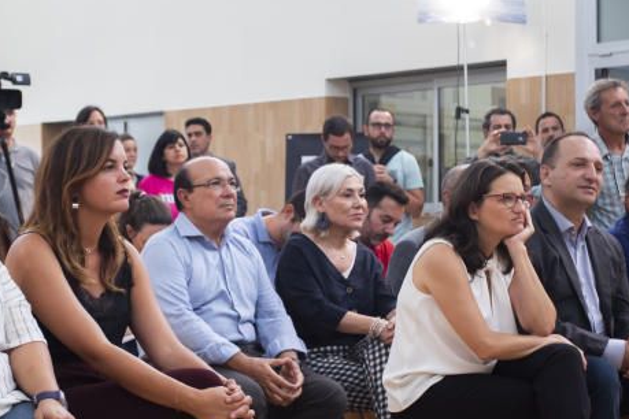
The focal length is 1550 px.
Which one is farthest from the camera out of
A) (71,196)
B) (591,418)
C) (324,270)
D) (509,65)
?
(509,65)

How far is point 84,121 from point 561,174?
362 centimetres

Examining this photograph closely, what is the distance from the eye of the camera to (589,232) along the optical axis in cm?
438

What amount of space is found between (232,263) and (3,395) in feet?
5.28

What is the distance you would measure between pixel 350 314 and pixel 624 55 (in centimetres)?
403

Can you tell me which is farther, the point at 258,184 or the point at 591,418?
the point at 258,184

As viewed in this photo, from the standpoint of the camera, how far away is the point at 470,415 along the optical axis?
12.7 feet

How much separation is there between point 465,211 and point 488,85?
5131 millimetres

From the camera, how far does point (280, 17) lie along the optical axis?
32.5ft

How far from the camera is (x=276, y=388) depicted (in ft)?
13.4

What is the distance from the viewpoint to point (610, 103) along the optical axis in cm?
535

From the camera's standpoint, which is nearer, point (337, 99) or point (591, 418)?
point (591, 418)

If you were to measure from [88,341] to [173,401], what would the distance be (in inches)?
9.0

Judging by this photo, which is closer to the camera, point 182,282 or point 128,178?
point 128,178

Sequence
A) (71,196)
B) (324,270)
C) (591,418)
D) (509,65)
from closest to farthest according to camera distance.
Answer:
1. (71,196)
2. (591,418)
3. (324,270)
4. (509,65)

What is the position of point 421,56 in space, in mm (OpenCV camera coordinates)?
(622, -889, 9134)

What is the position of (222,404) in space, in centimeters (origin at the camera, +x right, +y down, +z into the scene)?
(-19, 40, 312)

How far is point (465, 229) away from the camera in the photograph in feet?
13.1

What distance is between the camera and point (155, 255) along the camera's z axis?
4362 mm

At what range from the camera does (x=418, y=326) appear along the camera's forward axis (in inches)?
158

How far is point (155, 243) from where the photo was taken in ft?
14.4

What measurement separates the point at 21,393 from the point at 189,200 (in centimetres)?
149

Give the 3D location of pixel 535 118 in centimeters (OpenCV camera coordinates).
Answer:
(121, -50, 859)
